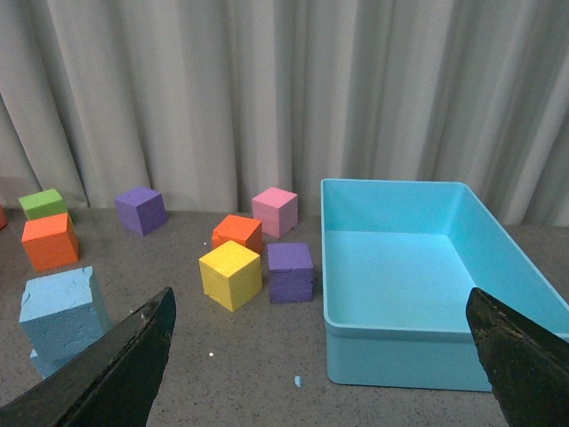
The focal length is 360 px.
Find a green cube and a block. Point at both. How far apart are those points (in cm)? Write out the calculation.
Green cube: at (44, 204), depth ≈ 62.7 cm
Block: at (229, 270), depth ≈ 45.3 cm
Difference in the image plane ≈ 37.0 cm
Depth difference = 62.7 - 45.3 = 17.4 cm
Distance = sqrt(difference in the image plane^2 + depth difference^2) = sqrt(37.0^2 + 17.4^2) = 40.9 cm
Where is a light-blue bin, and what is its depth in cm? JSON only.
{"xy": [410, 245], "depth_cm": 61.0}
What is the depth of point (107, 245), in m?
0.62
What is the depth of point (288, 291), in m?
0.48
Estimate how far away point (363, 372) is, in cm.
36.2
